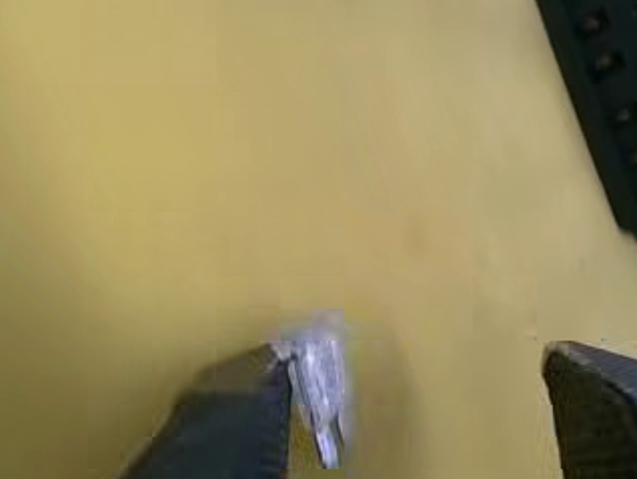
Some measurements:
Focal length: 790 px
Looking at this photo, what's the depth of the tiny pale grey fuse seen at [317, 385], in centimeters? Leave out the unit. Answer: 10.0
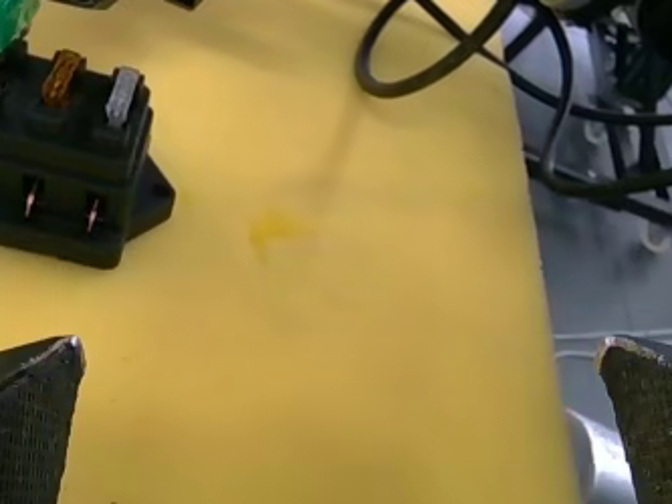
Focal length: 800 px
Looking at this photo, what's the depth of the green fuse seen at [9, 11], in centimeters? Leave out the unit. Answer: 17.2
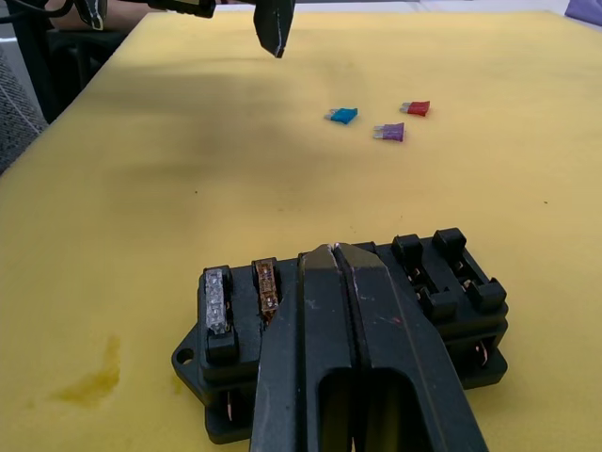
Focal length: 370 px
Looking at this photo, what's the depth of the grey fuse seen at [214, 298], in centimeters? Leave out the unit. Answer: 11.0
